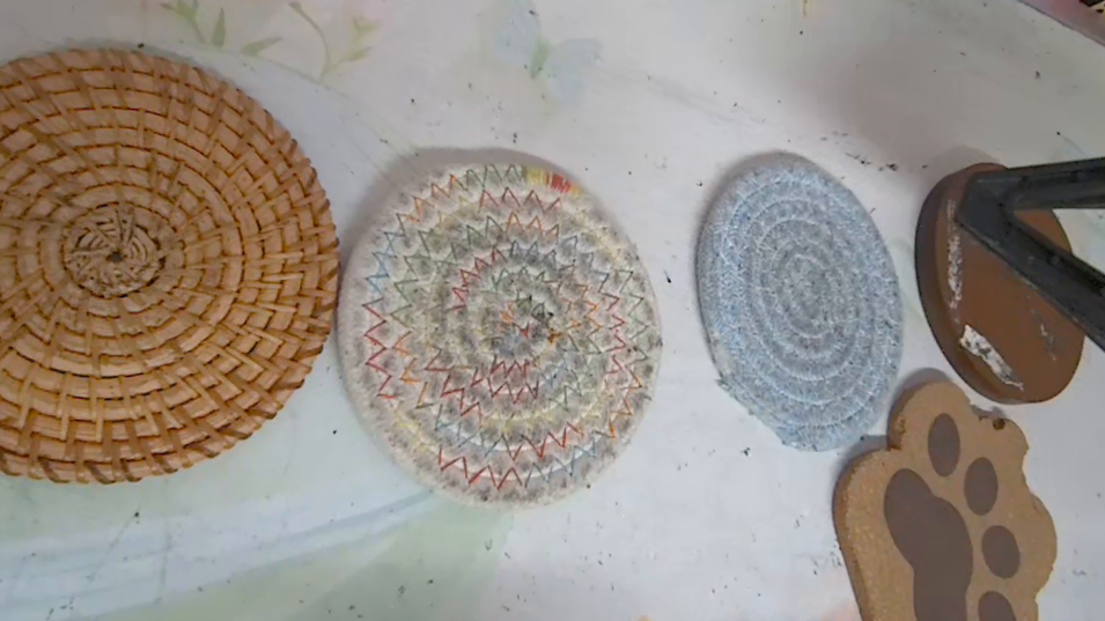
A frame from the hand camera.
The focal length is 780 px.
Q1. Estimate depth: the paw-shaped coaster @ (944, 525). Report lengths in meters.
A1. 0.321 m

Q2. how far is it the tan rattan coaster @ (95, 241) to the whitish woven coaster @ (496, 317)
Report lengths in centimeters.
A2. 10.9 cm

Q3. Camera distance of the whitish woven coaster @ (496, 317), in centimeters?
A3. 24.6 cm

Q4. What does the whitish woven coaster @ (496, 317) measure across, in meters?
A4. 0.106 m

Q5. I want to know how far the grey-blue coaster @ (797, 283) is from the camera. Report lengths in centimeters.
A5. 31.4 cm

